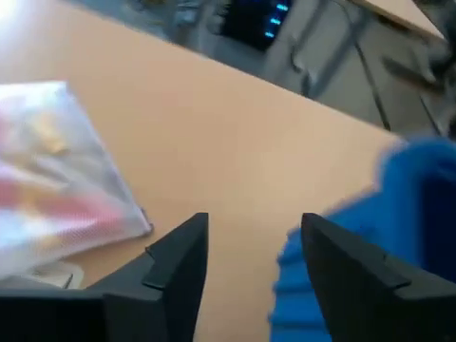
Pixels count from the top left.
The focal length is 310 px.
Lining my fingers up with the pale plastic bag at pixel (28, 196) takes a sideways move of 256mm to the left.
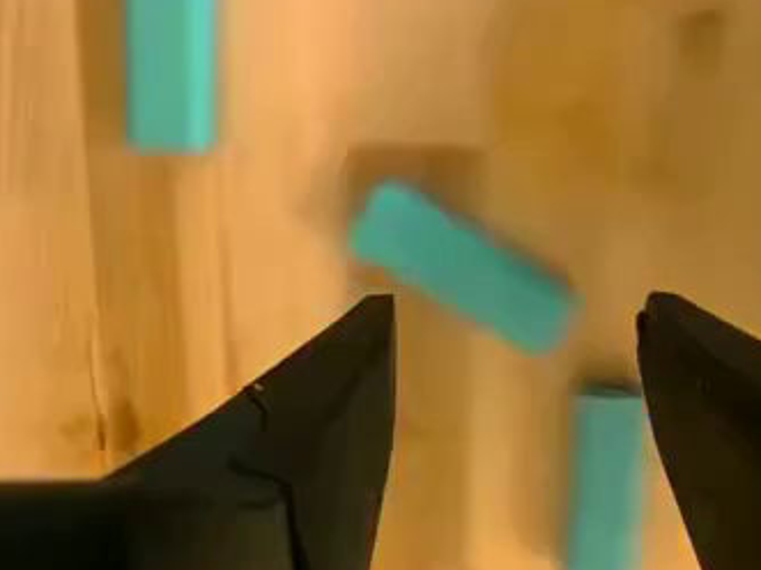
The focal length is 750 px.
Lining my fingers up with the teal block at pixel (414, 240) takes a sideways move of 25mm to the left.
